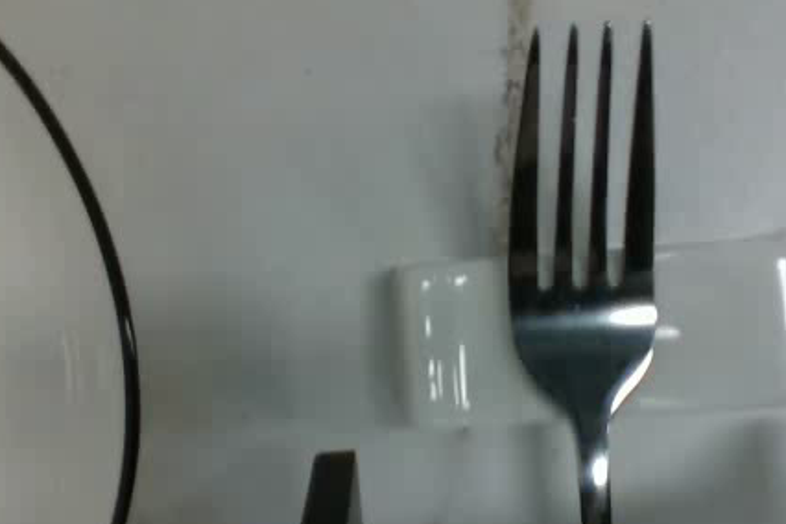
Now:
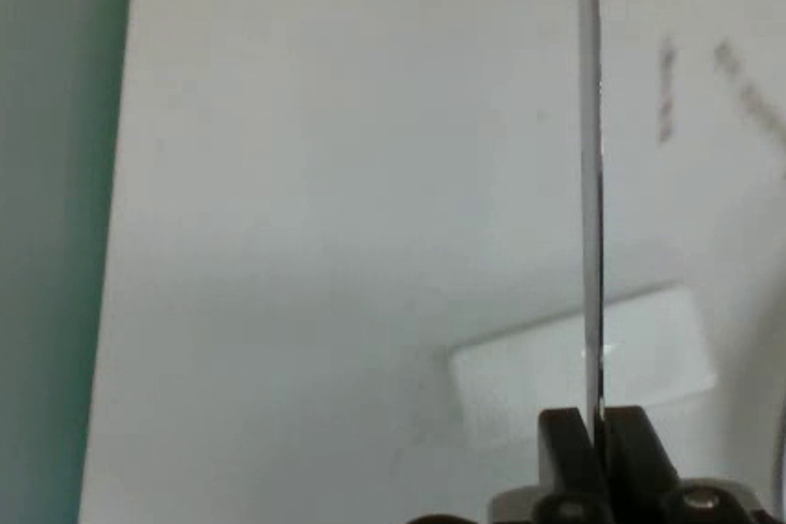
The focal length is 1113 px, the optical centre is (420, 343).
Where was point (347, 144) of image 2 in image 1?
out of view
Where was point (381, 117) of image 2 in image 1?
out of view
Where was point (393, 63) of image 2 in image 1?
out of view
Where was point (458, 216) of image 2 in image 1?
out of view
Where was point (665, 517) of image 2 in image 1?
on the gripper
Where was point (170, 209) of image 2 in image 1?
out of view
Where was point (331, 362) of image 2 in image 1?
out of view
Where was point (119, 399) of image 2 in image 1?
out of view
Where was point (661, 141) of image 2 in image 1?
out of view
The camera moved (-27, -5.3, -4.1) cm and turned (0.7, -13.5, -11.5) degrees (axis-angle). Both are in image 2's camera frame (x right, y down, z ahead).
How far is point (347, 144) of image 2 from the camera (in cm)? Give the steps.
Same point in image 1: out of view, so can't triangulate
Depth by eye ≈ 36.4 cm
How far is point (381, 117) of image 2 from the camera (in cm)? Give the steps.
Same point in image 1: out of view, so can't triangulate
Depth by eye ≈ 36.1 cm
